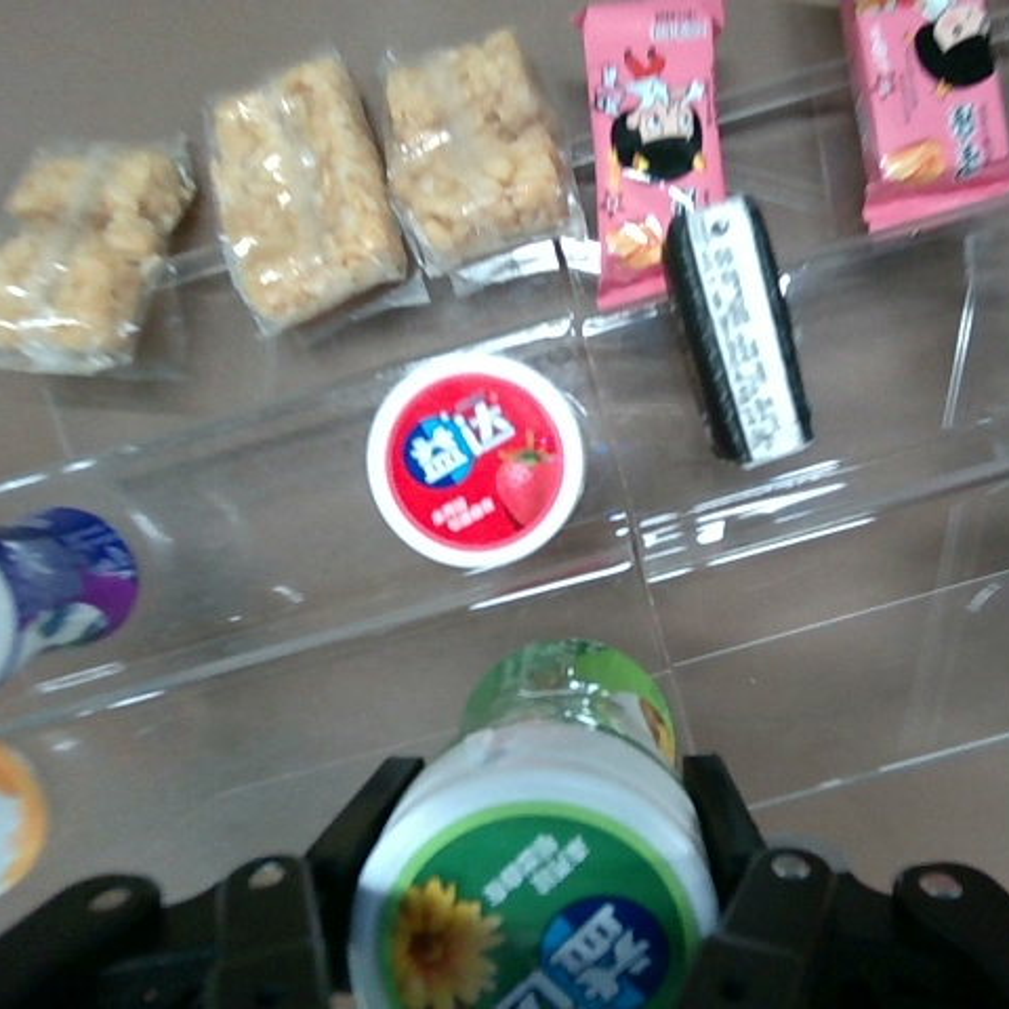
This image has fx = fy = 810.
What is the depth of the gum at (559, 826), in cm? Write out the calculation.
Real size ≈ 4.5 cm
Edge pixels: (387, 826), (698, 826)
Size in pixels = 698 - 387 = 311 px
Distance from the camera = focal length · real size / size in pixels = 810 · 4.5 / 311 = 11.7 cm
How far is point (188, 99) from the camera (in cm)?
36.4
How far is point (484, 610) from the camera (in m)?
0.376
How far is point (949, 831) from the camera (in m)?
0.382
